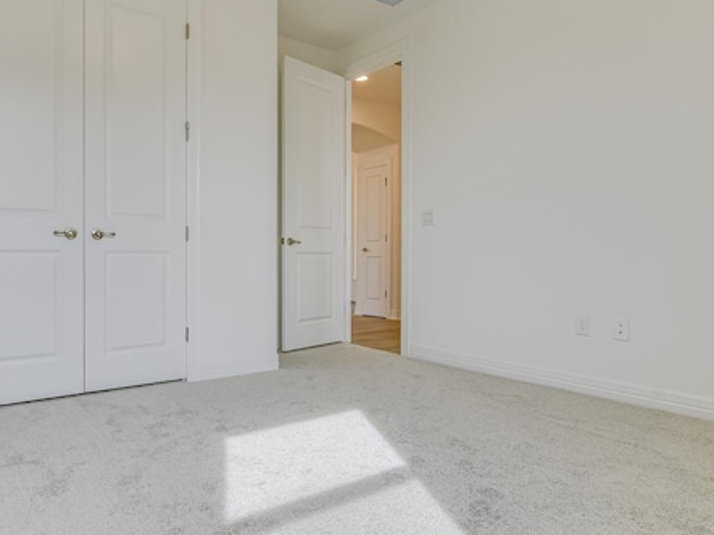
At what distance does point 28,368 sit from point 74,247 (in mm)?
682

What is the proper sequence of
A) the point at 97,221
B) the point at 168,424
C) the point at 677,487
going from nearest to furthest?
1. the point at 677,487
2. the point at 168,424
3. the point at 97,221

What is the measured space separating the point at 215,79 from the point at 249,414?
6.96 ft

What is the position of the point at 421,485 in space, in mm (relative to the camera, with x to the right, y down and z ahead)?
(206, 729, 1692)

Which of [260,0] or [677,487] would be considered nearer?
[677,487]

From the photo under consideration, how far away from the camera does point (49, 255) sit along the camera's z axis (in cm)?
246

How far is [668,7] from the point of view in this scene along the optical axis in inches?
103

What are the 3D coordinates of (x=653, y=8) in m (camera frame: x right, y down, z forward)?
(1.55, -1.37, 2.65)

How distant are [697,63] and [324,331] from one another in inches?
122

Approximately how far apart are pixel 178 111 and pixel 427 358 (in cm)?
254

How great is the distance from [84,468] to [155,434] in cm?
38

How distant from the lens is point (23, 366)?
2.40m

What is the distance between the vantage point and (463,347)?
3600mm

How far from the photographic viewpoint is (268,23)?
330 centimetres

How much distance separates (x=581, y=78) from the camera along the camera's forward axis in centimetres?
295

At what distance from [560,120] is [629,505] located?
219 cm

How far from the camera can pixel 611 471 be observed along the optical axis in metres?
1.89

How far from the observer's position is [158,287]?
288 cm

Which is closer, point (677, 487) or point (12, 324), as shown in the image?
point (677, 487)

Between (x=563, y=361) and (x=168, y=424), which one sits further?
(x=563, y=361)

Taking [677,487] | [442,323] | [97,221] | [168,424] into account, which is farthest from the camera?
[442,323]

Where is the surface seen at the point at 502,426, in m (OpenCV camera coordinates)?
(0.65, 0.72, 2.35)

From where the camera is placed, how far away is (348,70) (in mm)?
4467
